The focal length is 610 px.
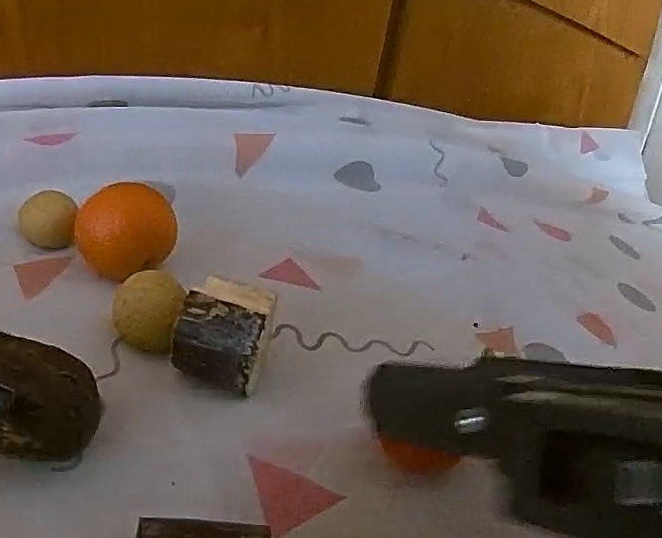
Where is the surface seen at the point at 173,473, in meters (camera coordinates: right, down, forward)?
(-0.040, 0.052, 0.144)

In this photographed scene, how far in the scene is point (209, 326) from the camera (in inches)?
6.61

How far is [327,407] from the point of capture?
185 millimetres

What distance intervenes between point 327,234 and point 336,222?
0.71 inches

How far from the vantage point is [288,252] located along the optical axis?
0.277 meters

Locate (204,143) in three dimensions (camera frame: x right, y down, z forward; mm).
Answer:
(-65, -70, 325)

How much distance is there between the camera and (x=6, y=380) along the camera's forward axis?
0.119 m

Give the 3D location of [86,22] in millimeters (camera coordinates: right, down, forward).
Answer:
(-165, -197, 407)

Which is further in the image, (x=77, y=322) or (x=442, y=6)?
(x=442, y=6)

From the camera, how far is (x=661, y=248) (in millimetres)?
508

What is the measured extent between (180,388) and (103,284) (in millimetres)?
68

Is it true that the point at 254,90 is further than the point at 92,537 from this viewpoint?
Yes

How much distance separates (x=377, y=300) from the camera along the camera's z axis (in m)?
0.259

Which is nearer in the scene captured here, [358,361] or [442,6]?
[358,361]

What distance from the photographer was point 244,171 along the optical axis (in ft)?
1.102

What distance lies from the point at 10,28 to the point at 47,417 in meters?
0.374

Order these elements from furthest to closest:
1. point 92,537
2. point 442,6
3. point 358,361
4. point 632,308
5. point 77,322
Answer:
point 442,6
point 632,308
point 358,361
point 77,322
point 92,537

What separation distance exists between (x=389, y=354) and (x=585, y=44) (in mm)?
584

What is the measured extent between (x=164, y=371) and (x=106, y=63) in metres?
0.335

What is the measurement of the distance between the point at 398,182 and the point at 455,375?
271mm

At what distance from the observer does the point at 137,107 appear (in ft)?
1.334

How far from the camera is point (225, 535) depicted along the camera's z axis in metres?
0.094

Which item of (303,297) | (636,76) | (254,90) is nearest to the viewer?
(303,297)
